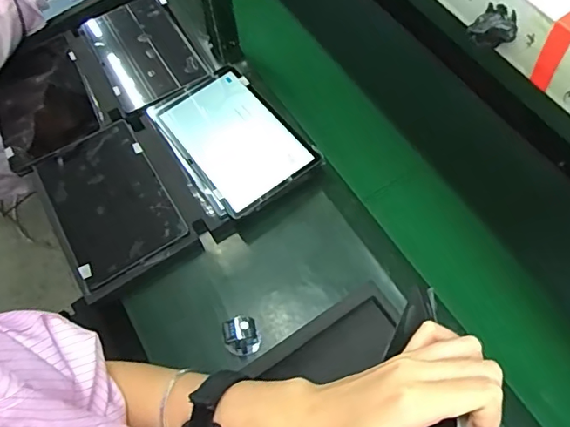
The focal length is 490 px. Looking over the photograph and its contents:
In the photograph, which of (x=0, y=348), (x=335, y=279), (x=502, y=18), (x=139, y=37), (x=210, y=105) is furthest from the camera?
(x=139, y=37)

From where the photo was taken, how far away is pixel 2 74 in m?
0.983

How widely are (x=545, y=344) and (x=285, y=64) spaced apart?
702mm

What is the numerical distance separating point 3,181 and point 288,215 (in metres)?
0.858

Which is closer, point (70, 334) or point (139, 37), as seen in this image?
point (70, 334)

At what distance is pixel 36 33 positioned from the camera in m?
0.992

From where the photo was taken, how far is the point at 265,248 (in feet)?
2.548

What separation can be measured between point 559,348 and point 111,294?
63.8 centimetres

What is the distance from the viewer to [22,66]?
0.999 meters

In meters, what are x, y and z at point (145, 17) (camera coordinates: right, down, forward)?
(-0.281, -0.393, 0.984)

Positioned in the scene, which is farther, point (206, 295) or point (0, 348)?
point (206, 295)

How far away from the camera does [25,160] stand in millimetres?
878

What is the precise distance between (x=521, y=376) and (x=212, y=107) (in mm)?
618

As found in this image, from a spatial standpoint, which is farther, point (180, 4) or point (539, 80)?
point (180, 4)

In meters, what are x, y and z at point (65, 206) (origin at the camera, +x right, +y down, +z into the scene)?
(-0.360, -0.012, 0.805)

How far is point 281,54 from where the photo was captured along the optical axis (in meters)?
1.020

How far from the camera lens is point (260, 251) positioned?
777 millimetres

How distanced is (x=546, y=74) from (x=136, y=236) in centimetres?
60.5

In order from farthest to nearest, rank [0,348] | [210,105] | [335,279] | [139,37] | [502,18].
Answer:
1. [139,37]
2. [210,105]
3. [335,279]
4. [502,18]
5. [0,348]

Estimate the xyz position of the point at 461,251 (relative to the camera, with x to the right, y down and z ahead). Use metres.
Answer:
(0.264, 0.057, 0.734)

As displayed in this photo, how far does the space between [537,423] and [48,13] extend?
1.125 meters

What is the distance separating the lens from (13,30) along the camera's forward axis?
3.022ft

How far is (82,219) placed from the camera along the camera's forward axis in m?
0.782
